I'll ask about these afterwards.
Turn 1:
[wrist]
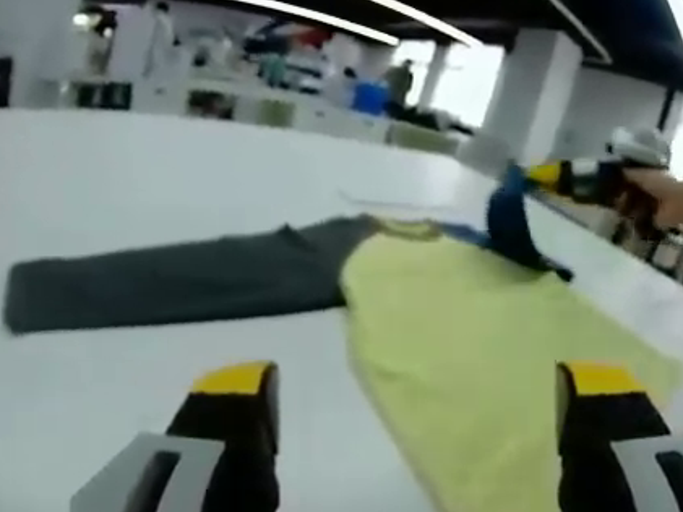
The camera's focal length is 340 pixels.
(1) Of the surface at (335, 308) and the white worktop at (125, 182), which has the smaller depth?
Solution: The surface at (335, 308).
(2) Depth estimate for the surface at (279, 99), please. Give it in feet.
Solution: 8 feet.
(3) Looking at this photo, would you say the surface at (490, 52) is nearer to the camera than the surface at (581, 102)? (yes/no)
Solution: No.
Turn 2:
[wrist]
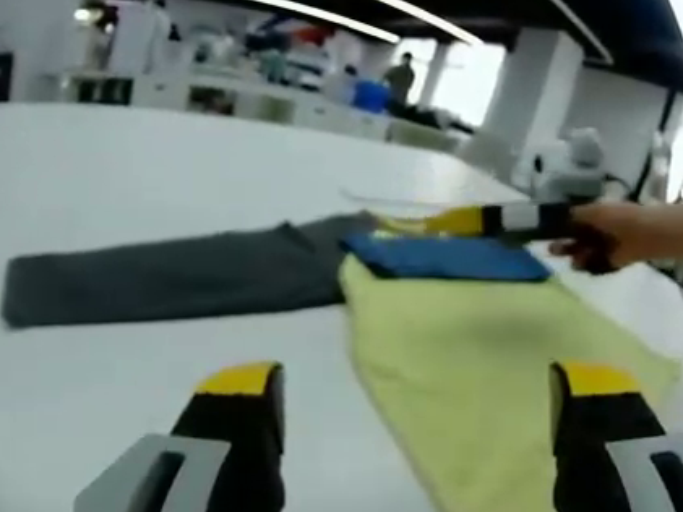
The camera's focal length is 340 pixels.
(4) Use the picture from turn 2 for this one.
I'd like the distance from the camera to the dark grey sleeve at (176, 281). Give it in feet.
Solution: 1 foot.
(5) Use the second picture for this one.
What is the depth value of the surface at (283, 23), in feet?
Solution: 17 feet.
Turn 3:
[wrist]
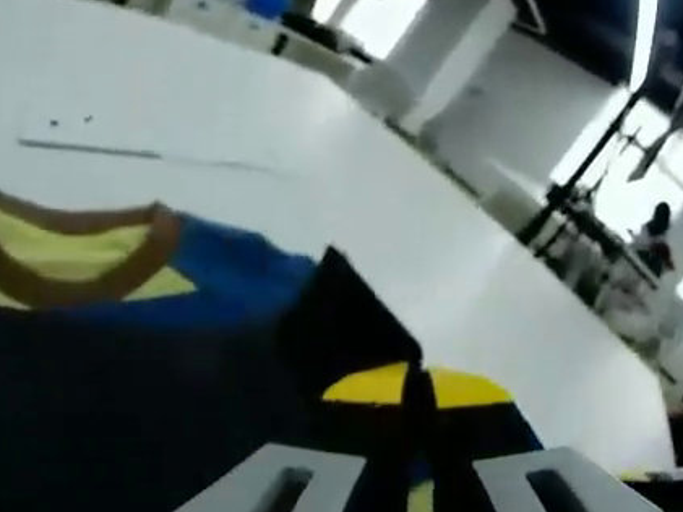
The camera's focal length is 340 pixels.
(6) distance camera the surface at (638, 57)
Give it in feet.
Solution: 6 feet.
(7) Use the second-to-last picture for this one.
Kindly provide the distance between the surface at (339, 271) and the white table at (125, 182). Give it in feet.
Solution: 1 foot.
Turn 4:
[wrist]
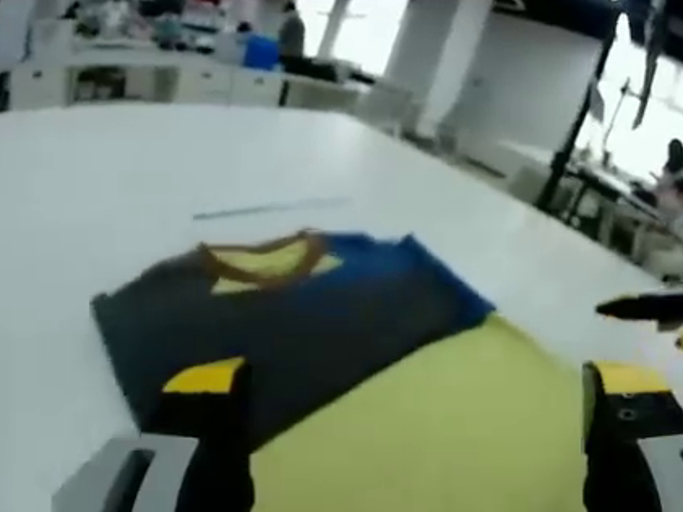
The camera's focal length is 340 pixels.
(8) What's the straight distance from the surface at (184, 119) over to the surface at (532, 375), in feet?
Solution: 3 feet.
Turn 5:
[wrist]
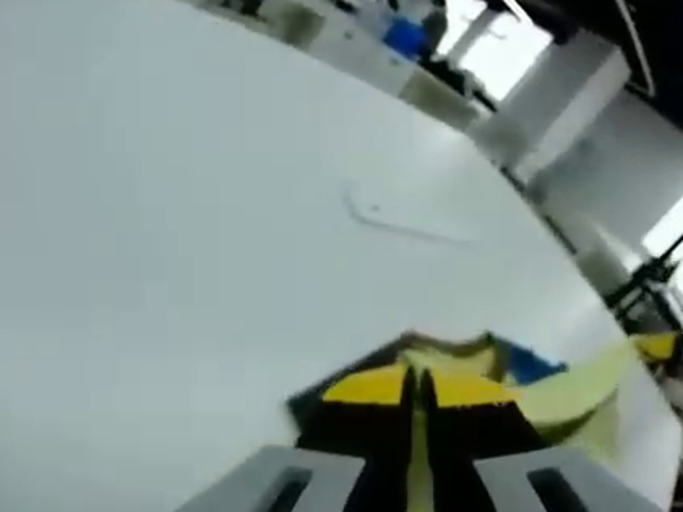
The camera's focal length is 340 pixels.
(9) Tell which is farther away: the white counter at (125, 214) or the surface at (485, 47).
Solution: The surface at (485, 47).
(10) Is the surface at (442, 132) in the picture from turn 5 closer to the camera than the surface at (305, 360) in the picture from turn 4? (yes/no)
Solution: No.
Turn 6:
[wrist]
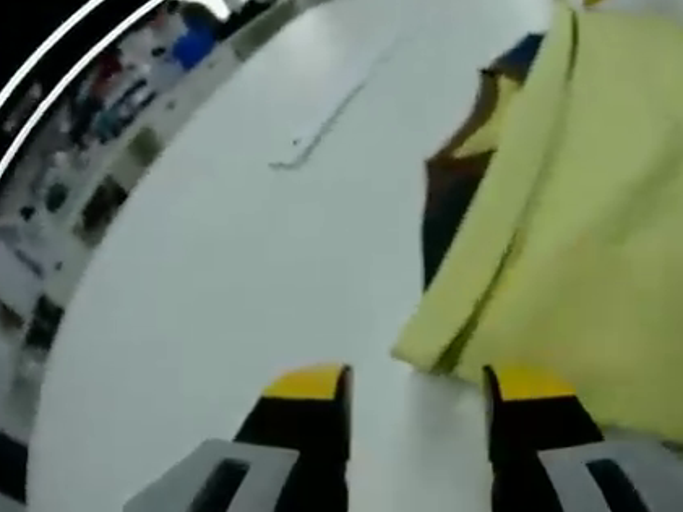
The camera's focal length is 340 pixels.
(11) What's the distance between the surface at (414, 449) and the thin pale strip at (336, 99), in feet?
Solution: 1 foot.
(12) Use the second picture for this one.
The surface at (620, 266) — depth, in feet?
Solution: 1 foot.
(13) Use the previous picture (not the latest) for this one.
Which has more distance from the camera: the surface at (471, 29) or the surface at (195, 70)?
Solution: The surface at (471, 29).
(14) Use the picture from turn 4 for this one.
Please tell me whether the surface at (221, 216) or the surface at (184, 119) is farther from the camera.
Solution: The surface at (184, 119).
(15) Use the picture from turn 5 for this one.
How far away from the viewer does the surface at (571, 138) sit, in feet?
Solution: 12 feet.
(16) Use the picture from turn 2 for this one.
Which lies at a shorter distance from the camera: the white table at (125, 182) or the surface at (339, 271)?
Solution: The surface at (339, 271).
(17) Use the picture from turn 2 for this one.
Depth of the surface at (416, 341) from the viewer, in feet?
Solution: 1 foot.
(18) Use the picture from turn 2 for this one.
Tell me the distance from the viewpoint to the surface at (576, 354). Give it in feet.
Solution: 1 foot.
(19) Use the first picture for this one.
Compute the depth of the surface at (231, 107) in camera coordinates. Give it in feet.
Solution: 14 feet.
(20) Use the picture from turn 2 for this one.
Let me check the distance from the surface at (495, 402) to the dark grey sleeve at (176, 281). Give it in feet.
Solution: 1 foot.
